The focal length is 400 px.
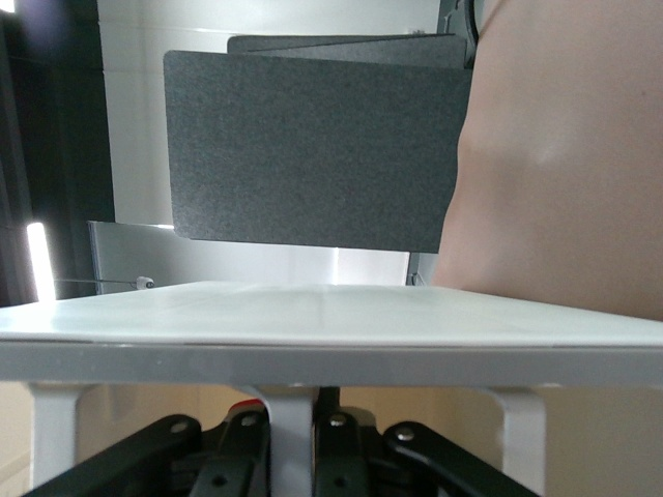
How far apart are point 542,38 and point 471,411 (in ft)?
0.98

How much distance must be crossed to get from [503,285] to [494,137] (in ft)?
0.49

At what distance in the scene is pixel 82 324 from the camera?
0.410 ft

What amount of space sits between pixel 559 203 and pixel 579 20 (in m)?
0.12

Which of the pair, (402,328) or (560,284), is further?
(560,284)

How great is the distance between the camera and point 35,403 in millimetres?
114

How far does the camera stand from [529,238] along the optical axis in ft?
1.02

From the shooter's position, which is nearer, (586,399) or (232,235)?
(586,399)

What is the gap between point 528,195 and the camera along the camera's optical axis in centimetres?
31.6

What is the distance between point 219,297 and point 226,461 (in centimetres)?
15.7

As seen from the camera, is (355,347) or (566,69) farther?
(566,69)

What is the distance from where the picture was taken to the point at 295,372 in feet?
0.36

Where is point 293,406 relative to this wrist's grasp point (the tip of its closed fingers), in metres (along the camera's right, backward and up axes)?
(-0.001, 0.050, 0.018)

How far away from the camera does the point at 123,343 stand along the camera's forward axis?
0.362ft

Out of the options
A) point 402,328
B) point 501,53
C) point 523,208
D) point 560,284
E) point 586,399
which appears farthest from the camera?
point 501,53

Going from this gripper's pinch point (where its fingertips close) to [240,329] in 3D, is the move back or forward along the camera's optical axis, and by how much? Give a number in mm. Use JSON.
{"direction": "back", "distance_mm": 41}

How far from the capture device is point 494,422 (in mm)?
127

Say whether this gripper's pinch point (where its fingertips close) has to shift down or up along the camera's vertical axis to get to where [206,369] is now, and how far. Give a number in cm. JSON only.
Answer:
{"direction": "up", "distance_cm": 3.0}

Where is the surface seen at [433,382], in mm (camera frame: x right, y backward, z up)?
(27, -111, -36)

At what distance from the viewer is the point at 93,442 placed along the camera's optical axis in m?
0.12

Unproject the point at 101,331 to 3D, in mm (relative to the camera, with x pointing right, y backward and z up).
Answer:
(-66, -113, -22)

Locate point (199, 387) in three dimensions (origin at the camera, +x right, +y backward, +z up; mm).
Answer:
(-61, -181, -61)

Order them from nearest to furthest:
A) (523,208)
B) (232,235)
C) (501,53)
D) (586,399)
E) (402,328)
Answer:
(402,328), (586,399), (523,208), (501,53), (232,235)

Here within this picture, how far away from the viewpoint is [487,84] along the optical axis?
424 millimetres

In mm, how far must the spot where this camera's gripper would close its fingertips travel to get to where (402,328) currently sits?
60

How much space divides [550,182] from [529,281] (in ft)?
0.24

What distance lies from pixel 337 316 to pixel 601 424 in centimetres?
12.3
